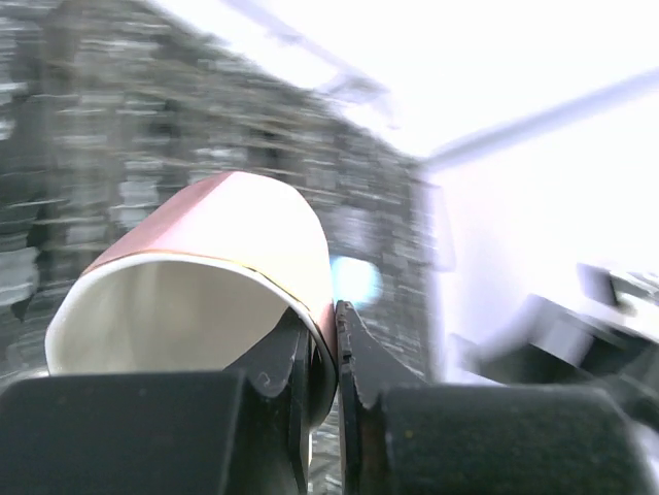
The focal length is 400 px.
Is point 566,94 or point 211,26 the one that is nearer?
point 211,26

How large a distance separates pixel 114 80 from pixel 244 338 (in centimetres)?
47.4

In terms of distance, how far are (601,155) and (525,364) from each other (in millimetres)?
628

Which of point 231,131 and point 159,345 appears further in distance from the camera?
point 231,131

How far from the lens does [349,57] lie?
2.435 feet

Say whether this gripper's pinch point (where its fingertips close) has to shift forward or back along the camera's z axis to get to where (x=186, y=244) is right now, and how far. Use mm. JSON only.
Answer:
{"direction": "back", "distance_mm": 42}

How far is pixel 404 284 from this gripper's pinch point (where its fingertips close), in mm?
797

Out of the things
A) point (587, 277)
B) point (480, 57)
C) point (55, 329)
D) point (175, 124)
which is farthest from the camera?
point (480, 57)

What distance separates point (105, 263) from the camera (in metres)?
0.11

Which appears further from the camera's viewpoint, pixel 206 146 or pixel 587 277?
pixel 206 146

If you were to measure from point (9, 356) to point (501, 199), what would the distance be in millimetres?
921

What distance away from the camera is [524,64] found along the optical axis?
795 mm

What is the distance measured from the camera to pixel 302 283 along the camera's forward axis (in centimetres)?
12.1

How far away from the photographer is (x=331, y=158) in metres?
0.81

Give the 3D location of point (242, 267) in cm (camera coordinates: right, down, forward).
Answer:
(-2.4, 0.4, 10.7)

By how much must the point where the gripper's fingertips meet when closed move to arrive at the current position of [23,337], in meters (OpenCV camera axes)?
(-0.291, 0.063, 0.228)

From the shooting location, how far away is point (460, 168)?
1.01 m

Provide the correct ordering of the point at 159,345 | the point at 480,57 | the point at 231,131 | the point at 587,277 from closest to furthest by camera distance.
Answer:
the point at 159,345
the point at 587,277
the point at 231,131
the point at 480,57

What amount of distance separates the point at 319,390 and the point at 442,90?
0.87m

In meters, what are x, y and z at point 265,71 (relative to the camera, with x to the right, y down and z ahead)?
(-0.118, -0.322, 0.717)

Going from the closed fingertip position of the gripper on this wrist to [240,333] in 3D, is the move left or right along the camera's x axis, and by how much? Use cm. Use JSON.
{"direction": "left", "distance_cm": 3.7}

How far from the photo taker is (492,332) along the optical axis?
35.28 inches

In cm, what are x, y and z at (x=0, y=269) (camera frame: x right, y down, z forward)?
(-31.3, 1.7, 37.5)

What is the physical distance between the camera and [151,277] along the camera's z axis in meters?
0.16

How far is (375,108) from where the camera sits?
0.91m

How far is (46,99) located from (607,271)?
1.993 ft

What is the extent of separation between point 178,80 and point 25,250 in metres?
0.31
